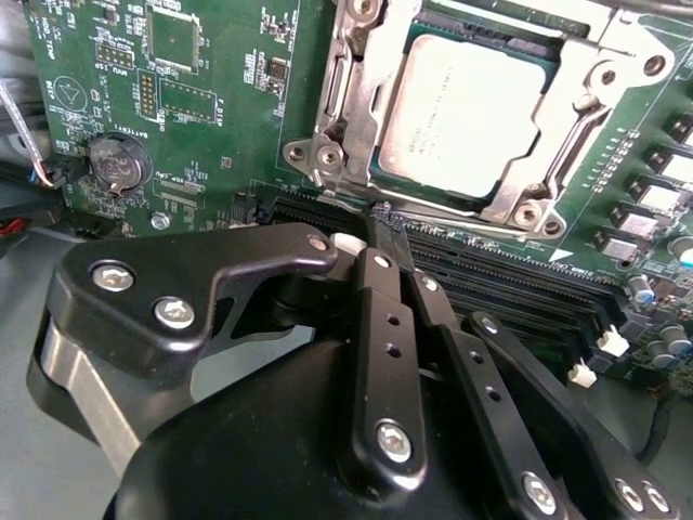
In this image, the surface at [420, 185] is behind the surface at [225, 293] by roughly 5.6 centimetres.
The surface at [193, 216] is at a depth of 17.6 centimetres.
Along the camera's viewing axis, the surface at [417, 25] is 11.6 centimetres out.
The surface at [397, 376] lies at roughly 7.8 centimetres from the camera.
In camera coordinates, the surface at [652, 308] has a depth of 16.5 centimetres.
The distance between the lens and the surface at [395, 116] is 13.0 centimetres.
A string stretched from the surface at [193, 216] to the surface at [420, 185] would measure 9.3 centimetres.
